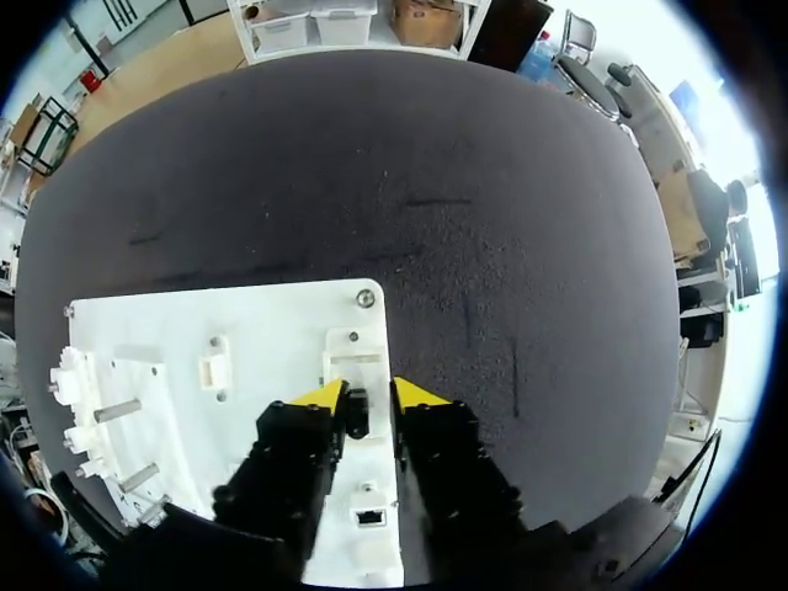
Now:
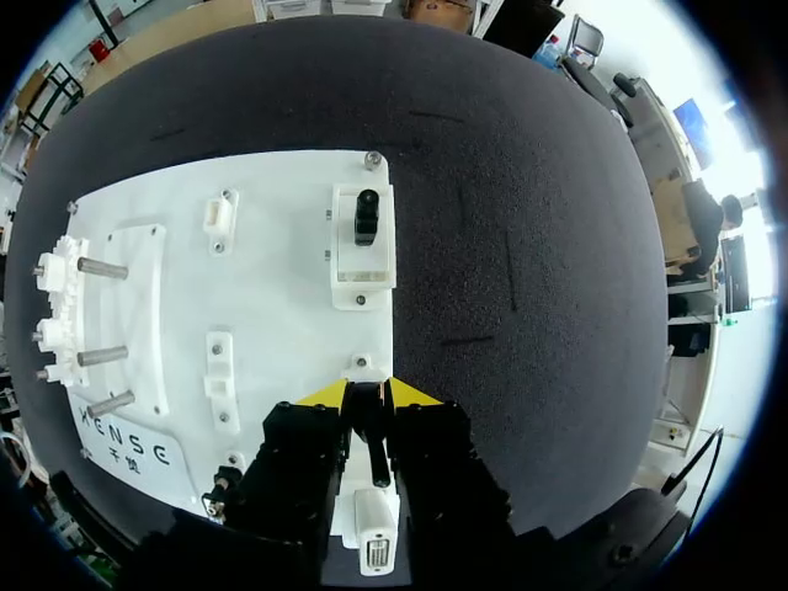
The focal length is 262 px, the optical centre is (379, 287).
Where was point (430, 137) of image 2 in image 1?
[432, 236]
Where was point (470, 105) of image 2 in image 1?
[478, 174]
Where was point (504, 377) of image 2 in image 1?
[505, 471]
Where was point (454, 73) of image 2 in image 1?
[456, 127]
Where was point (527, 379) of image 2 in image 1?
[528, 467]
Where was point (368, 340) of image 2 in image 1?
[376, 470]
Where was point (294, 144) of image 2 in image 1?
[277, 267]
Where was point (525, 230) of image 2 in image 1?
[536, 331]
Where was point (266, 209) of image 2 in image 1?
[260, 357]
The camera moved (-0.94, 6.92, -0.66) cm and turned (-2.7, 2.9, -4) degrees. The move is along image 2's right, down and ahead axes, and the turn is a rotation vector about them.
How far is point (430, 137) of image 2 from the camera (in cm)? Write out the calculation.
Same point in image 1: (432, 236)
Lens distortion: too large to triangulate
Depth by eye ≈ 15.7 cm
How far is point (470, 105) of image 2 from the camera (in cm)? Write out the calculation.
Same point in image 1: (478, 174)
Lens distortion: too large to triangulate
Depth by eye ≈ 16.7 cm
